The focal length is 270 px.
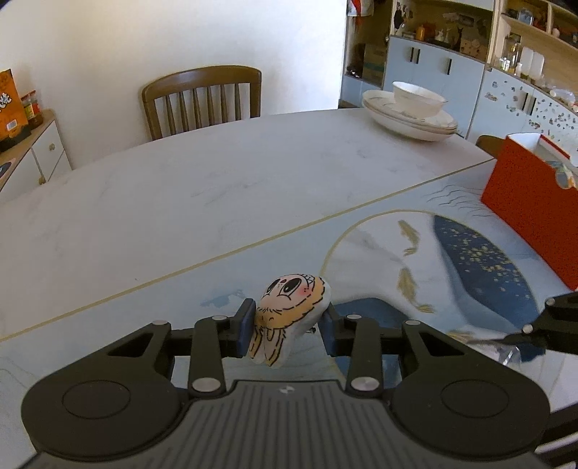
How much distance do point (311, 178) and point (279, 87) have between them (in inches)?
38.11

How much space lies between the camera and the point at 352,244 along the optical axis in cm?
25.3

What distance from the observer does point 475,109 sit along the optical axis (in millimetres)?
1512

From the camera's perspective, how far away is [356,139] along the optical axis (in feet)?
1.39

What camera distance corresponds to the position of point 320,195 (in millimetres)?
306

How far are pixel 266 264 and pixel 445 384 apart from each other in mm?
191

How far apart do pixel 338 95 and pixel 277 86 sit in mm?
360

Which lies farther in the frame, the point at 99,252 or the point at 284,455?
the point at 99,252

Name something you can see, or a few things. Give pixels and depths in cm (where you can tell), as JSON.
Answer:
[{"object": "wooden chair", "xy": [205, 78], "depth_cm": 84.2}, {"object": "small soft toy", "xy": [289, 310], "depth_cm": 13.0}, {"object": "patterned mat", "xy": [365, 245], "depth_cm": 25.2}, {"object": "bowl", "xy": [412, 112], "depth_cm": 43.5}, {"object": "red open-topped box", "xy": [531, 213]}, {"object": "pale marble table", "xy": [180, 201], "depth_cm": 29.2}]

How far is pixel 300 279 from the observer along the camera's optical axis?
5.55 inches

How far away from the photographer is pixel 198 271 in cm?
22.5

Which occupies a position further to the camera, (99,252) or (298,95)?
(298,95)

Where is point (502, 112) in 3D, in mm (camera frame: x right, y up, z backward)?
(1557, 925, -1314)

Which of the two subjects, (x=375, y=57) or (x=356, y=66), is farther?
(x=356, y=66)

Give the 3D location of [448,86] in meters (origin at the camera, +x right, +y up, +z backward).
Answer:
(1.309, 1.246, -1.632)

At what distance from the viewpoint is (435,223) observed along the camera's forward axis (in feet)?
0.92

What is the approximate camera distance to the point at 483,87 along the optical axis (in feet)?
4.45

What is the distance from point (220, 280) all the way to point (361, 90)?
2982 mm
